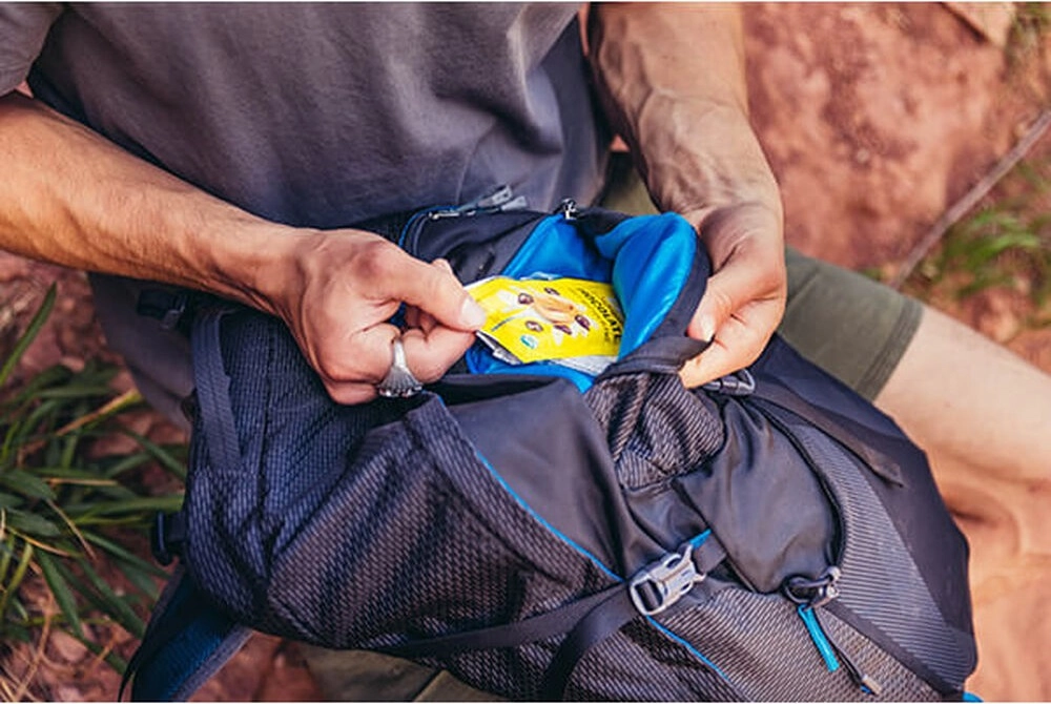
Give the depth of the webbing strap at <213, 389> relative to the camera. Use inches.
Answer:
Maybe 40.9 inches.
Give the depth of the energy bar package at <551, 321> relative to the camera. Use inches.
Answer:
Maybe 40.1 inches.
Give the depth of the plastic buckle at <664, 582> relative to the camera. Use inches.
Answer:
Maybe 38.2 inches.
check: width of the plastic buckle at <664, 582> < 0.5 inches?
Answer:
No
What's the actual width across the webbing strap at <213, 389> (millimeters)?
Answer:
Looks like 20 millimeters.
